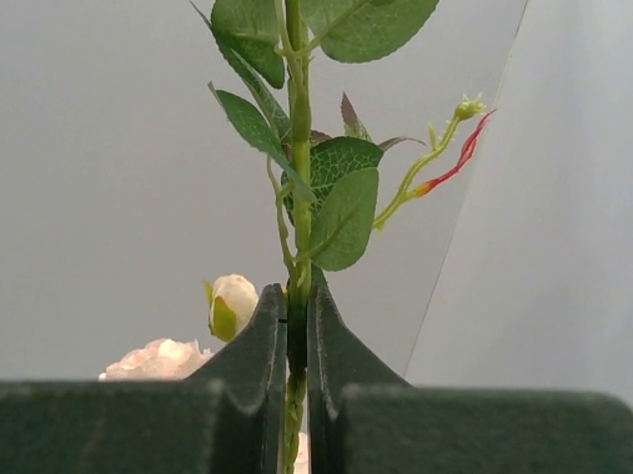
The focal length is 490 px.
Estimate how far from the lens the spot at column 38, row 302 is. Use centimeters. 50.4 cm
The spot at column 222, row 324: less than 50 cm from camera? yes
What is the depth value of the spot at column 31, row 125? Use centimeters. 46.3 cm
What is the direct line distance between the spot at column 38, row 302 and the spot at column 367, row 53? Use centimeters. 50.6 cm
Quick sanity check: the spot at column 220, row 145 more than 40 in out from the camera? no
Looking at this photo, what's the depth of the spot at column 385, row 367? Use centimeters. 8.7 cm
